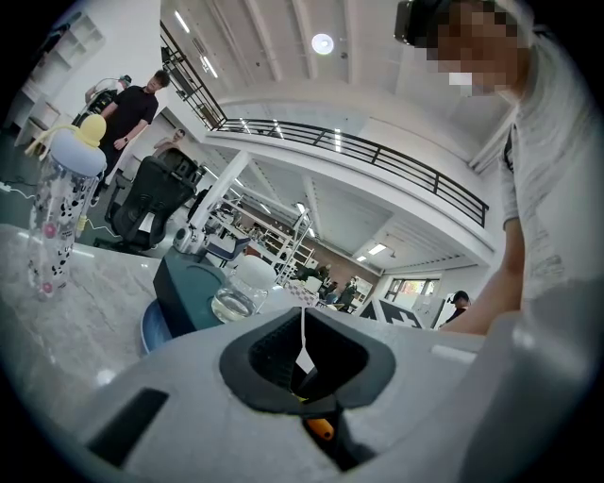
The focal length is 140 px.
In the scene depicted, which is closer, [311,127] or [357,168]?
[357,168]

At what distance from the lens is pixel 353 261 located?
221.62 inches

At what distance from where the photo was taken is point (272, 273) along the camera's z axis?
22.8 cm

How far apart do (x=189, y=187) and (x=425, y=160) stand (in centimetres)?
413.5

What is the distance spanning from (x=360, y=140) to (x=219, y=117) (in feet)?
16.507

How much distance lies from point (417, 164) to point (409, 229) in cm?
143.3

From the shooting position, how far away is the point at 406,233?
9.710 feet

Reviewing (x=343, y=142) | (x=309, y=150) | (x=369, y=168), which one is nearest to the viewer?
(x=369, y=168)

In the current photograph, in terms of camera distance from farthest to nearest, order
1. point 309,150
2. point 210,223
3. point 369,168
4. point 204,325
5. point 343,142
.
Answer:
1. point 210,223
2. point 343,142
3. point 309,150
4. point 369,168
5. point 204,325

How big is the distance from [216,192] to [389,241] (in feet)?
15.292

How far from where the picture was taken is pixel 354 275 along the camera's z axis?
5470 millimetres

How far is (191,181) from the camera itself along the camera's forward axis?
1009 millimetres

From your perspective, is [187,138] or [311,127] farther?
[187,138]

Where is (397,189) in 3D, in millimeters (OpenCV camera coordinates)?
(1571, -794, 2011)

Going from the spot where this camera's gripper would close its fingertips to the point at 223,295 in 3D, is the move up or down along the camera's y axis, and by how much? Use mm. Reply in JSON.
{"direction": "down", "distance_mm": 35}

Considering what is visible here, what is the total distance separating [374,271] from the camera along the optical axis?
5.338 metres

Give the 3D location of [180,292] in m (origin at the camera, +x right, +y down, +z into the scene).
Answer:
(-0.182, 0.084, 0.169)

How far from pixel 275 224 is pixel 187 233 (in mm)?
4070

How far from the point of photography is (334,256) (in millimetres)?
5874

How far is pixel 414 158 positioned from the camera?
235.9 centimetres

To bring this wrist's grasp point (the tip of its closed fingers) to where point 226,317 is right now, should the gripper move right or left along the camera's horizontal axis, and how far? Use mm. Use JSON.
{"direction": "left", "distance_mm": 119}

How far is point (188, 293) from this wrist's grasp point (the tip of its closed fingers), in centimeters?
20.1

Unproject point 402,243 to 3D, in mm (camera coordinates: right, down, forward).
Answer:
(2791, 177, 3470)

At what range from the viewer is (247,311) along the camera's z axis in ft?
0.653

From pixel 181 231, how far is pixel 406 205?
143.38 inches

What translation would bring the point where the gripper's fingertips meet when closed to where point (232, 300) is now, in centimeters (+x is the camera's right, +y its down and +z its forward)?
(-10.7, 3.8, 7.4)

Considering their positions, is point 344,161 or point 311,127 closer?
point 344,161
